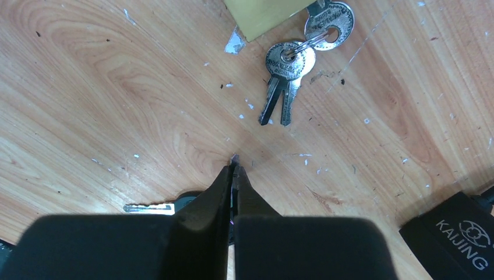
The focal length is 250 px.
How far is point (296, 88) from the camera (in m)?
0.122
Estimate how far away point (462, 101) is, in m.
0.129
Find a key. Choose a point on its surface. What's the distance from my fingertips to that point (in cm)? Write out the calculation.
Where the fingertips would meet: pixel (234, 171), depth ≈ 14.9 cm
Key: pixel (330, 14), depth ≈ 9.8 cm
Ahead = object depth - fingertip depth = 9.8 - 14.9 = -5.1 cm
Right of the fingertips ≈ 4.0 cm
Down from the fingertips ≈ -6.8 cm
Straight-line distance = √(ahead² + right² + down²) = √((-5.1)² + 4.0² + (-6.8)²) = 9.4 cm
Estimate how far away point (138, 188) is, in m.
0.159
